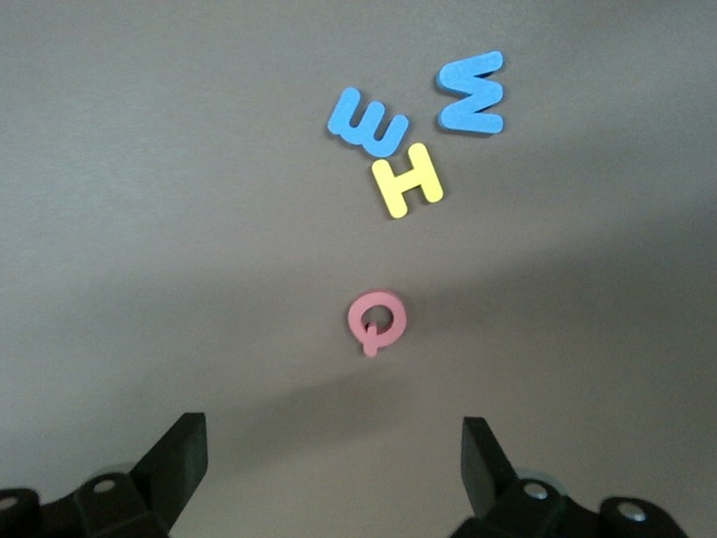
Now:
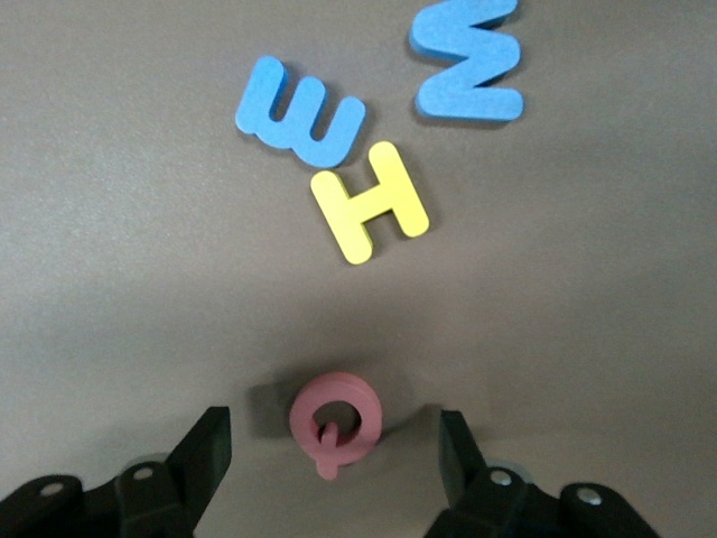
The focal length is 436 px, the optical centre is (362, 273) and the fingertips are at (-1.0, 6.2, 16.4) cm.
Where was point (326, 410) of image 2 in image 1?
[370, 311]
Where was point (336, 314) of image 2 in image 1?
[380, 251]
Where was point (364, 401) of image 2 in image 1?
[396, 306]
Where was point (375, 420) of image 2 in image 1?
[403, 319]
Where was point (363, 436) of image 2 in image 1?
[394, 328]
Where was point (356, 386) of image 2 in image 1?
[392, 296]
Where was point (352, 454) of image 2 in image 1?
[387, 339]
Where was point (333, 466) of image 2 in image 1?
[374, 348]
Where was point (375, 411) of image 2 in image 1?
[403, 313]
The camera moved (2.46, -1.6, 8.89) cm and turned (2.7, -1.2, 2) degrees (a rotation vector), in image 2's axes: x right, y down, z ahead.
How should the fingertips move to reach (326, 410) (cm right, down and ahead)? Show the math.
Same point in image 1: (370, 311)
Lens distortion: small
With the camera's turn undone = (370, 311) rotated by (-2.7, 1.2, -2) degrees = (381, 331)
Parallax in y = 331 - 410 = -79 px
Pixels from centre = 331 - 273 = 58 px
Depth = (focal length * move down - pixels from centre * move ahead) / parallax = (436 * (-1.6) - 58 * 8.89) / (-79) = (-697.6 - 515.62) / (-79) = -1213.22 / (-79) = 15.4 cm
Right of the camera = (x - centre x) * depth / focal length = (326 - 362) * 15.4 / 436 = -1.3 cm
Down from the camera = (y - centre y) * depth / focal length = (410 - 273) * 15.4 / 436 = 4.8 cm
From the fingertips = (right, down, depth) - fingertips = (-1.3, 4.8, 15.4) - (-1.0, 6.2, 16.4) = (-0.3, -1.4, -1.0) cm
Between the fingers? maybe
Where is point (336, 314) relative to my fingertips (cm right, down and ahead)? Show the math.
Same point in image 1: (380, 251)
Lens distortion: small
With the camera's turn undone = (380, 251) rotated by (-2.7, 1.2, -2) degrees = (389, 271)
Parallax in x = 389 - 336 = 53 px
Pixels from centre = 389 - 362 = 27 px
Depth = (focal length * move right - pixels from centre * move ahead) / parallax = (436 * 2.46 - 27 * 8.89) / 53 = (1072.56 - 240.03) / 53 = 832.53 / 53 = 15.7 cm
Right of the camera = (x - centre x) * depth / focal length = (336 - 362) * 15.7 / 436 = -0.9 cm
Down from the camera = (y - centre y) * depth / focal length = (314 - 273) * 15.7 / 436 = 1.5 cm
From the fingertips = (right, down, depth) - fingertips = (-0.9, 1.5, 15.7) - (-1.0, 6.2, 16.4) = (0.1, -4.7, -0.7) cm
Between the fingers? no
